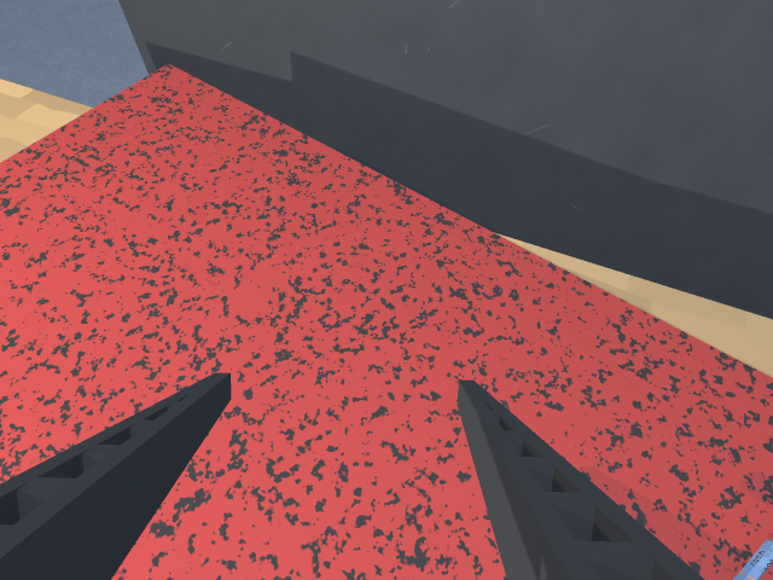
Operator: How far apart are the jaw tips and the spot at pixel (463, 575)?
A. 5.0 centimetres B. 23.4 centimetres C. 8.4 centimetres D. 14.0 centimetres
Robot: D
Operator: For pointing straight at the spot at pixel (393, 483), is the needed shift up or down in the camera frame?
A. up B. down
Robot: B
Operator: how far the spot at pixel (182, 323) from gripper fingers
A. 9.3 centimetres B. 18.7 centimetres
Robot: B
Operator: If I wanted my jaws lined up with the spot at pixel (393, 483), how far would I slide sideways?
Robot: Right by 1.5 centimetres
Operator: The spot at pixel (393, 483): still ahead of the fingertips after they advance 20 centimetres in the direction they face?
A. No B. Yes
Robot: A
